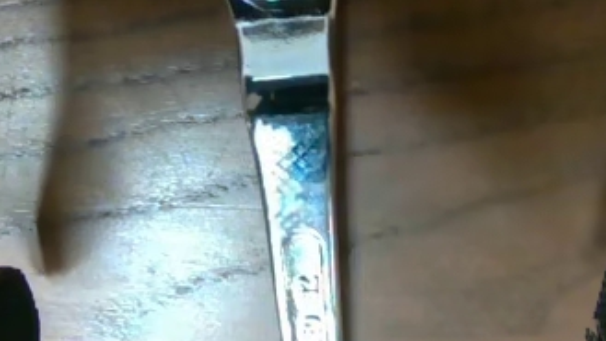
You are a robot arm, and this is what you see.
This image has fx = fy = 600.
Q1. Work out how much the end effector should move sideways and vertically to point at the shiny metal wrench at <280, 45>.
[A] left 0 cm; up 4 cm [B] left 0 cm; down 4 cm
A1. [A] left 0 cm; up 4 cm

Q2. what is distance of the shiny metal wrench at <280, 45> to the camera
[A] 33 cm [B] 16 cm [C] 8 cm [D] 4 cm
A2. [C] 8 cm

